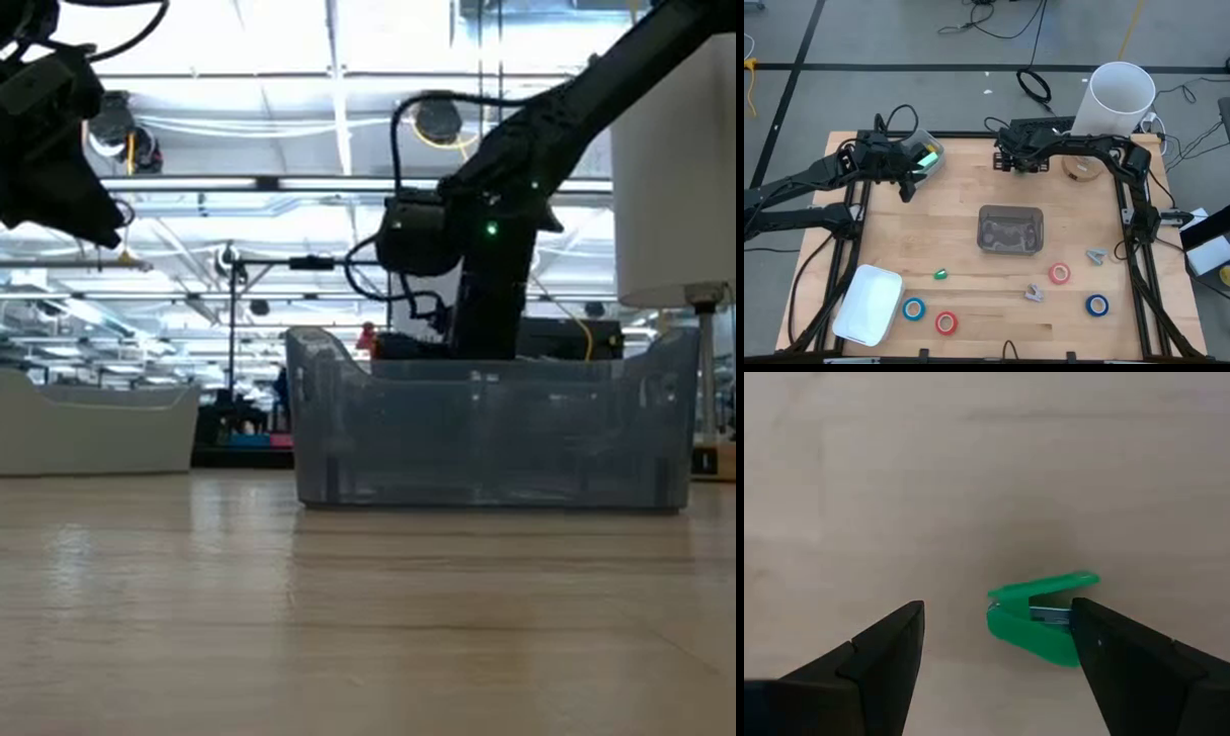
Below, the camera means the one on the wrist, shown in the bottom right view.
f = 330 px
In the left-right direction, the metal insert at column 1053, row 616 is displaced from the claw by 2.1 cm to the right.
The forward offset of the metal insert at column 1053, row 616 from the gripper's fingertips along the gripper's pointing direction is 0.6 cm.
